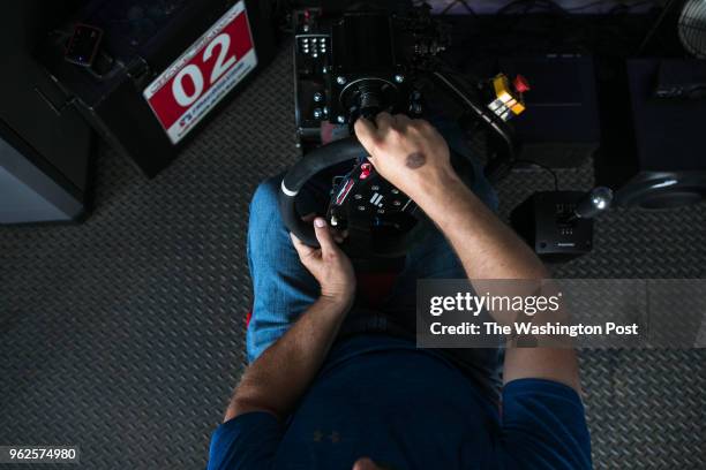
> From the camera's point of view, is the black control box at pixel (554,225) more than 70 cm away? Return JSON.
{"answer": true}
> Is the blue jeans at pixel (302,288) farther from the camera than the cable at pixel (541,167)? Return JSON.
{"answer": false}
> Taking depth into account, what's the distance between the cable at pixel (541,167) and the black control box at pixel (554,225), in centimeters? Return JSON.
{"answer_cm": 30.1}
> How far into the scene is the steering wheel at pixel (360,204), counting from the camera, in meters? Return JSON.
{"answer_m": 1.266}
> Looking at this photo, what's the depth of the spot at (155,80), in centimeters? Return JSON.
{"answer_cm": 165.6}
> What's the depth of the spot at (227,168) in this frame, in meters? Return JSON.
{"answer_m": 1.949}
